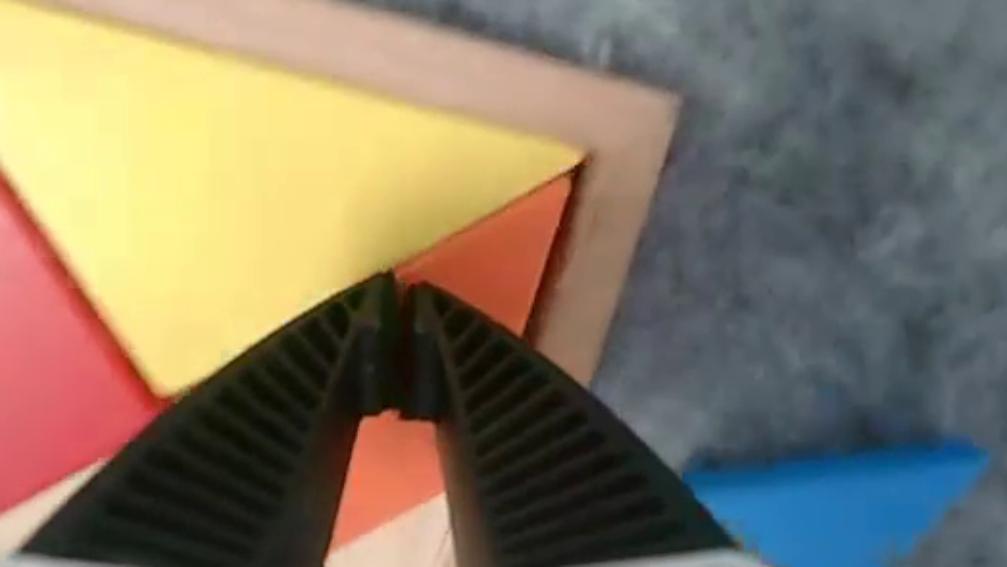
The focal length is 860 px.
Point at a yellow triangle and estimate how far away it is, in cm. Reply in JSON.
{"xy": [212, 193], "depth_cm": 11.7}
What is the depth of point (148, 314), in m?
0.120
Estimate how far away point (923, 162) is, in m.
0.133
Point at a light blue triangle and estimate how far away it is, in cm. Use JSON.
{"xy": [831, 521], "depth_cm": 13.7}
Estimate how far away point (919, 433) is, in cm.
14.3
